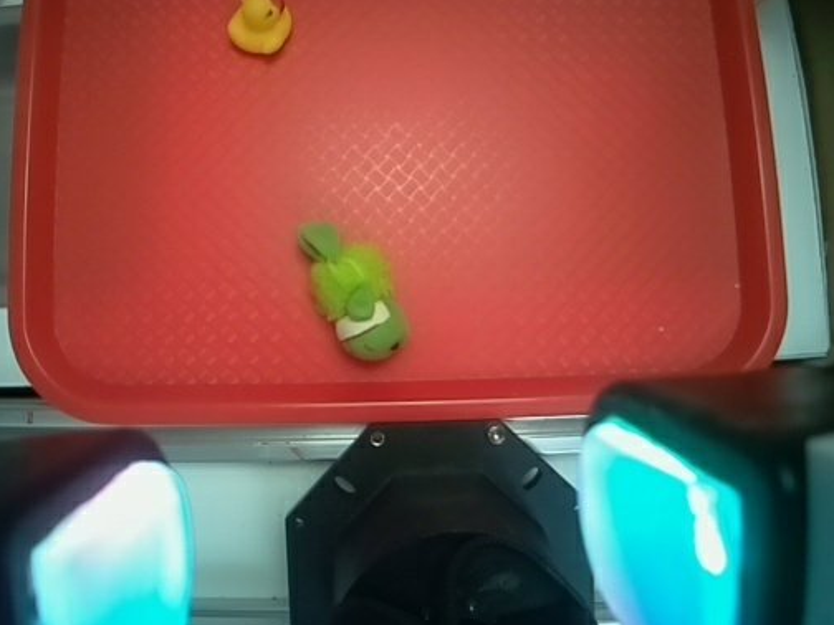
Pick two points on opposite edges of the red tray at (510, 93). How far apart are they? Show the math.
Actual span ~ 41.9 cm
Edge pixels: (16, 152), (770, 140)
Apparent span = sqrt((770 - 16)**2 + (152 - 140)**2) = 754 px
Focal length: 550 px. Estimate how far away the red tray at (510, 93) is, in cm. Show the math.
Depth = focal length * actual span / apparent span = 550 * 41.9 / 754 = 30.6 cm
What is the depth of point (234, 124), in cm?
30.5
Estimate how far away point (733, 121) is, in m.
0.306
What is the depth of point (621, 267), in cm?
30.2
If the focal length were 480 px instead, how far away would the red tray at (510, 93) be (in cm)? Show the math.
Depth = focal length * actual span / apparent span = 480 * 41.9 / 754 = 26.7 cm
